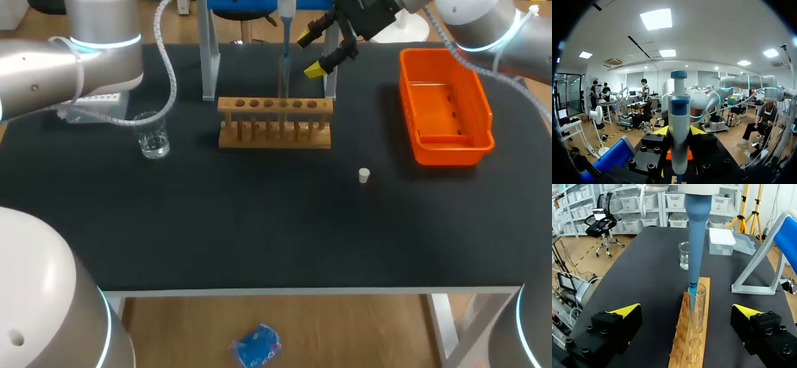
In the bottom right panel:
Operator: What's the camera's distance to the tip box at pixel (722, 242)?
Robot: 0.46 meters.
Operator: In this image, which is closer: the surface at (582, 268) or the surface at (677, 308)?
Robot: The surface at (677, 308).
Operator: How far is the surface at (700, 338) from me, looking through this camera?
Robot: 0.21 meters.
